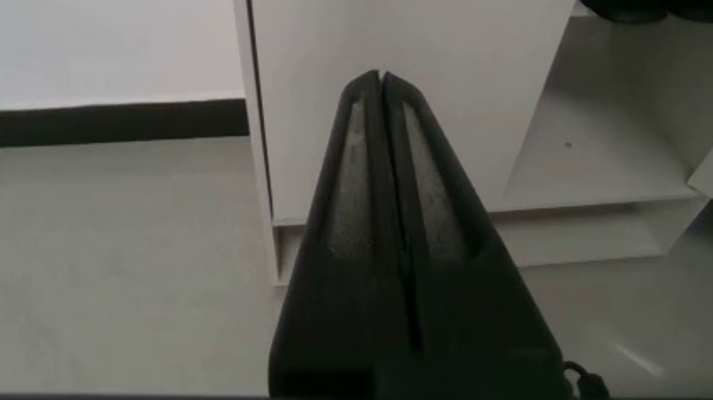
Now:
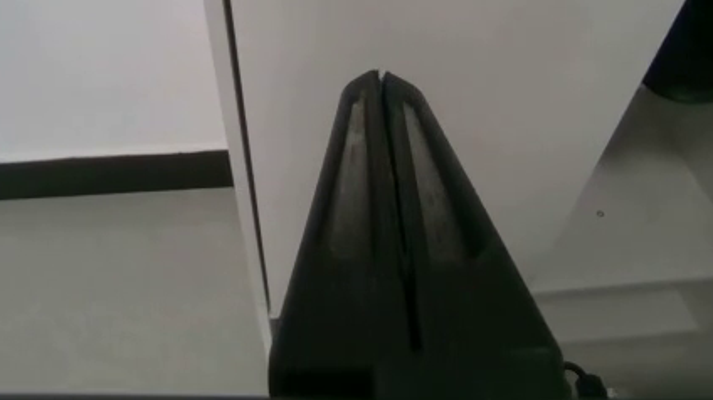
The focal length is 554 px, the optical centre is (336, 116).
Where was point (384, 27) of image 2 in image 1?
out of view
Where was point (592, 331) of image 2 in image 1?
[564, 254]
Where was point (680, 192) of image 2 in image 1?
[640, 127]
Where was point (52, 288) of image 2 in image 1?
[79, 219]
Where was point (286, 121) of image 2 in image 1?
[291, 17]
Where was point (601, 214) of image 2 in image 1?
[568, 144]
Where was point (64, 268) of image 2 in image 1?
[89, 202]
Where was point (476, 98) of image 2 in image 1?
[444, 1]
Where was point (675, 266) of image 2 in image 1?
[632, 186]
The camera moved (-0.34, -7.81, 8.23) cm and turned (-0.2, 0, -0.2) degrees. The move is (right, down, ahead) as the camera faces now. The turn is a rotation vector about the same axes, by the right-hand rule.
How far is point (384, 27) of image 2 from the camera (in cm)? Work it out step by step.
Same point in image 1: out of view, so can't triangulate
Depth by eye ≈ 29.2 cm
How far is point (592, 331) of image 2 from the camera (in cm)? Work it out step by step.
Same point in image 1: (564, 254)
Lens distortion: small
With the camera's turn undone = (564, 254) rotated by (0.2, 0, 0.2) degrees = (563, 253)
Parallax in y = 253 - 331 = -78 px
Pixels from centre = 253 - 116 = 137 px
Depth = (focal length · move down - pixels from centre · move ahead) / parallax = (554 · (-7.81) - 137 · 8.23) / (-78) = (-4326.74 - 1127.51) / (-78) = -5454.25 / (-78) = 69.9 cm
